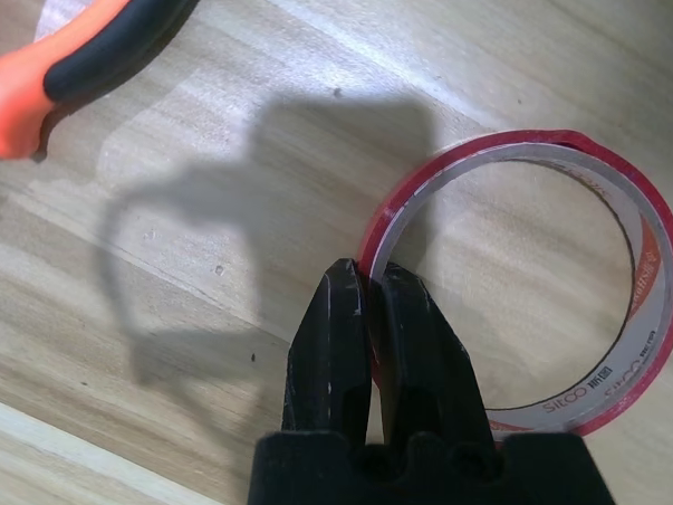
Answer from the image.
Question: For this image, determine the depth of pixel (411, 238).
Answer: about 12.8 centimetres

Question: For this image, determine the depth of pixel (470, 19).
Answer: about 11.1 centimetres

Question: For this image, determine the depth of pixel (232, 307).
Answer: about 12.3 centimetres

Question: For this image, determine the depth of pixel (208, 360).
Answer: about 12.5 centimetres

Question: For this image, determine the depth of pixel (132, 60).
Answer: about 11.2 centimetres

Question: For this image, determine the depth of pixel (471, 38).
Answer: about 11.2 centimetres

